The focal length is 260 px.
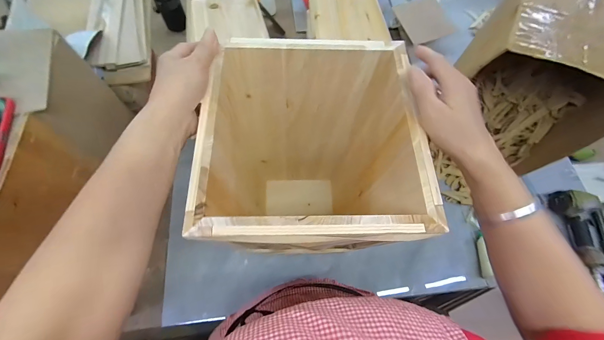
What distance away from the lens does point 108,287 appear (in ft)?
0.668

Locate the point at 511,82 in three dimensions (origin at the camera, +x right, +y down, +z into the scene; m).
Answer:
(0.497, -0.207, 0.626)

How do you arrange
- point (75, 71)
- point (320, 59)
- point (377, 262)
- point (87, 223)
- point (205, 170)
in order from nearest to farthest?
point (87, 223) < point (205, 170) < point (320, 59) < point (75, 71) < point (377, 262)

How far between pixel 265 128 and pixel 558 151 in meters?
0.681

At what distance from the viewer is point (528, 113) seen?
25.28 inches

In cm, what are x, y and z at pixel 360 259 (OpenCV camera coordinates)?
(14.9, 22.8, 67.6)

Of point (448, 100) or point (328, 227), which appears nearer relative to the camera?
point (328, 227)

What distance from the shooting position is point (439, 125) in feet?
0.952

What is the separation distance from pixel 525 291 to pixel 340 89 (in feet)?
1.113

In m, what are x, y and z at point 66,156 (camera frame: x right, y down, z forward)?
(-0.408, -0.023, 0.457)

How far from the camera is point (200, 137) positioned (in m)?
0.290

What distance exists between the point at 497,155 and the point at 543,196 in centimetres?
66.8

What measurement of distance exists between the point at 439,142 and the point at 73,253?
35.6 cm

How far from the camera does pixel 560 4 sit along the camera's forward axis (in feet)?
1.655

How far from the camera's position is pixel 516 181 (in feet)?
0.913

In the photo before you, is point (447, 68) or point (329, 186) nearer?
point (447, 68)

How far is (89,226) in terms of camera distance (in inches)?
8.33

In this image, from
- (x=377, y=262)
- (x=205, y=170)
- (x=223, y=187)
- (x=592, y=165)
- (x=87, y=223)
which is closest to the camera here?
(x=87, y=223)

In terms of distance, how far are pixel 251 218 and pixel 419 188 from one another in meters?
0.177

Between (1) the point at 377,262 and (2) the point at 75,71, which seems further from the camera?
(1) the point at 377,262

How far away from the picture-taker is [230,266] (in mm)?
656

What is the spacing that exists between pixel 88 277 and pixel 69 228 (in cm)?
4.7

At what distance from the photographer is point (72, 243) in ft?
0.668
